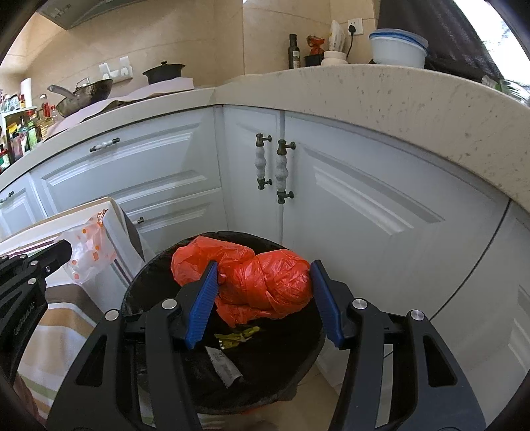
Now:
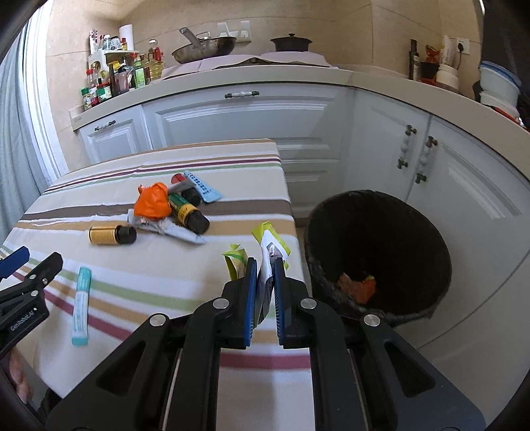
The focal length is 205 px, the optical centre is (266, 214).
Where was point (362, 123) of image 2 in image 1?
[232, 142]
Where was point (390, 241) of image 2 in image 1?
hidden
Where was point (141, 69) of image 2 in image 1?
[33, 129]
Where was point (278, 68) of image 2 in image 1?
[136, 106]
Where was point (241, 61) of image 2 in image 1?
[103, 108]
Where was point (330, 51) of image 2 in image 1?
[212, 70]
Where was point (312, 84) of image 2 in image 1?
[172, 114]
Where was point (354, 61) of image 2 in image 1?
[230, 75]
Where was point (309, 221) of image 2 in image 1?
[130, 291]
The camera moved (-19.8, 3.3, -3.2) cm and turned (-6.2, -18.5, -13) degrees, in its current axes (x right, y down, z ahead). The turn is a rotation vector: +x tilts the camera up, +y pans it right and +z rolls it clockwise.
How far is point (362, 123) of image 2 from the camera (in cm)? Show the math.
Match in image 1: (232, 142)
Lens distortion: too large to triangulate
Estimated depth ≈ 63.1 cm
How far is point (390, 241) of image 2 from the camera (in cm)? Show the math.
Match in image 1: hidden, so can't triangulate
Estimated depth ≈ 39.2 cm
